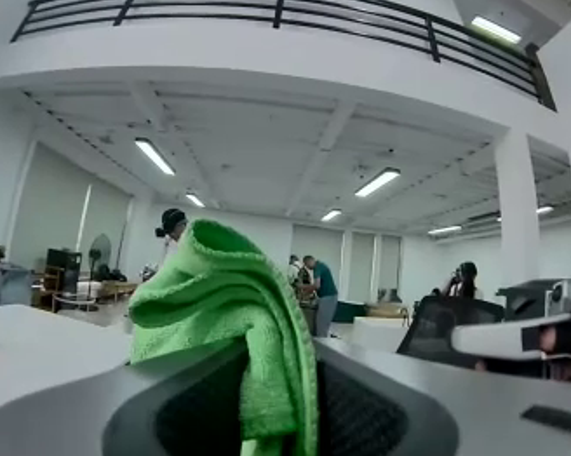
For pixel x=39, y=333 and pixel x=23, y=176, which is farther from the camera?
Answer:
Pixel x=23, y=176
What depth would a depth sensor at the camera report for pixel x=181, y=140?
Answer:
3.45 m
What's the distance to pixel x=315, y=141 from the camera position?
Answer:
3.25 m
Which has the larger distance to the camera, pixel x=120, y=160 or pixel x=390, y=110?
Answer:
Pixel x=120, y=160
